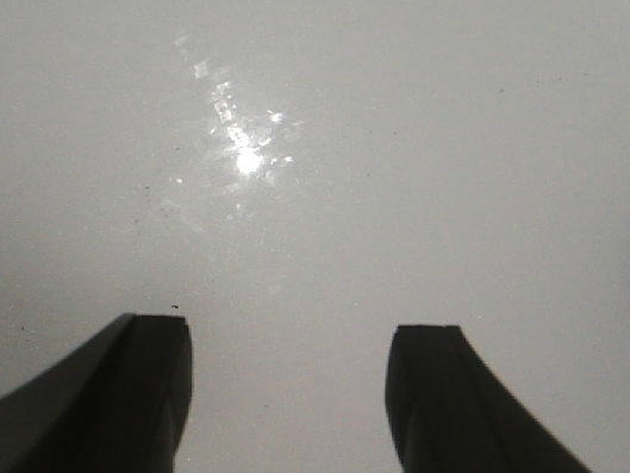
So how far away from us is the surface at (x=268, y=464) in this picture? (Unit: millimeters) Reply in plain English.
The distance between the lens and the surface at (x=268, y=464) is 270 millimeters.
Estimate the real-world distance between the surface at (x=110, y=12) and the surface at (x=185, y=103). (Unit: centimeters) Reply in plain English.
The distance of the surface at (x=110, y=12) from the surface at (x=185, y=103) is about 8.4 centimeters.
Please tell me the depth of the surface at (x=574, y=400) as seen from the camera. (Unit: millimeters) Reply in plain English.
The surface at (x=574, y=400) has a depth from the camera of 292 millimeters.
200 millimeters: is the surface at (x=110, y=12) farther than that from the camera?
Yes.
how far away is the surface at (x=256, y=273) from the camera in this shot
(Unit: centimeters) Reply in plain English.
The surface at (x=256, y=273) lies at roughly 30.4 centimeters from the camera.
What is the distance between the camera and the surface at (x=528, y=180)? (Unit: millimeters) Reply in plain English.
Relative to the camera, the surface at (x=528, y=180) sits at a depth of 337 millimeters.
